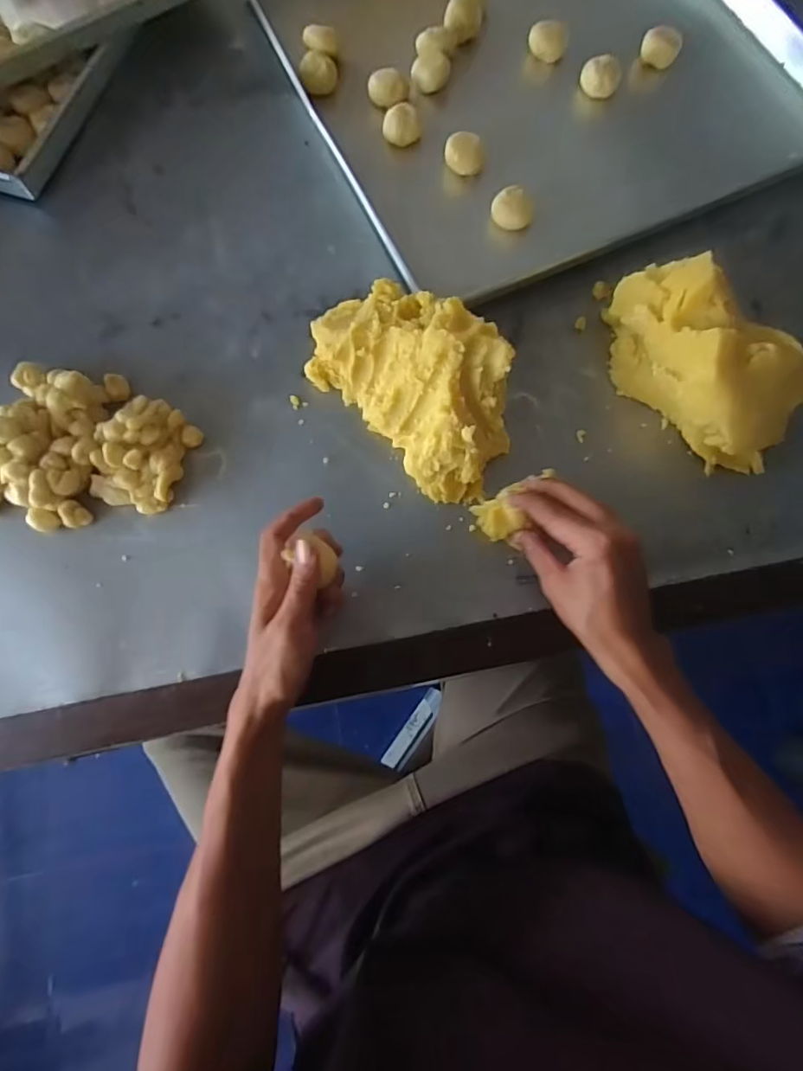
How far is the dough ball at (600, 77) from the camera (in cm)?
56.0
